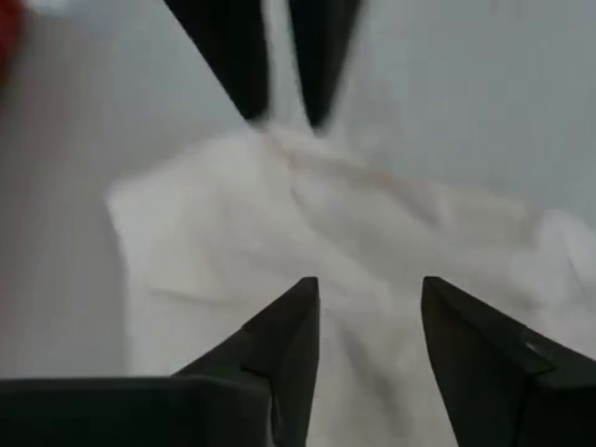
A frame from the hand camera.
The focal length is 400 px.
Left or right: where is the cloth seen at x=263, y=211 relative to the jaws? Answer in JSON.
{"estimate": "left"}
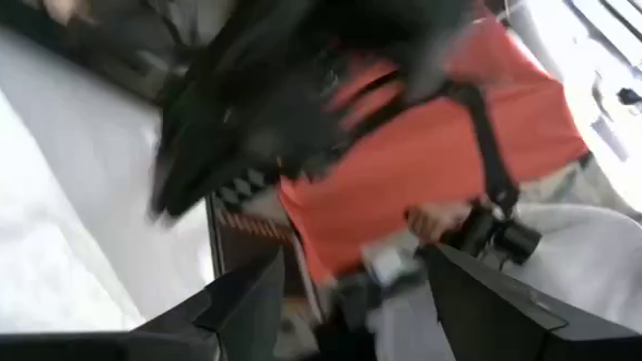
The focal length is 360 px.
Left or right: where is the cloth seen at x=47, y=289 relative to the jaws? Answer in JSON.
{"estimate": "left"}
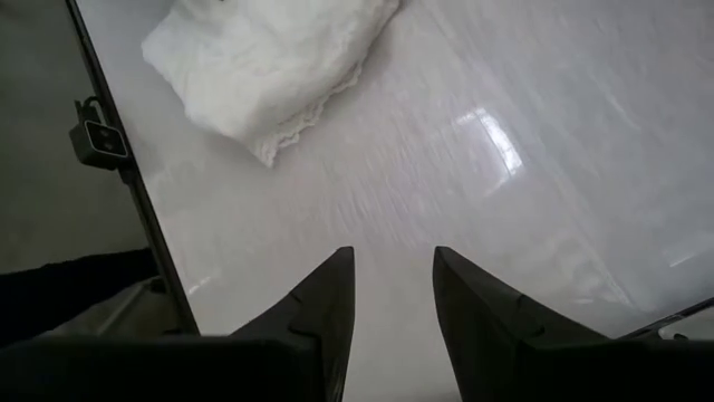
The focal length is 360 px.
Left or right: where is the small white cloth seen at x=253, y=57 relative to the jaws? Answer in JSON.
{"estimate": "left"}
